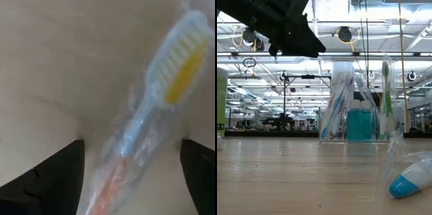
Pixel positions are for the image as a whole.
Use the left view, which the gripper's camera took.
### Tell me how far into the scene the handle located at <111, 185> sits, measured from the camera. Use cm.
12.7 cm

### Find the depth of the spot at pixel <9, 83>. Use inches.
4.2 in

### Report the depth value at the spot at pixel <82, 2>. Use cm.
8.8 cm

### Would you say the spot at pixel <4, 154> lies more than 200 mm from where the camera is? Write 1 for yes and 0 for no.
0

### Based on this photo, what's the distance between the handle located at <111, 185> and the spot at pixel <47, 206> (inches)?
2.8 in

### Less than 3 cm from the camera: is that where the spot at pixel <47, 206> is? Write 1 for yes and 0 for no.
0

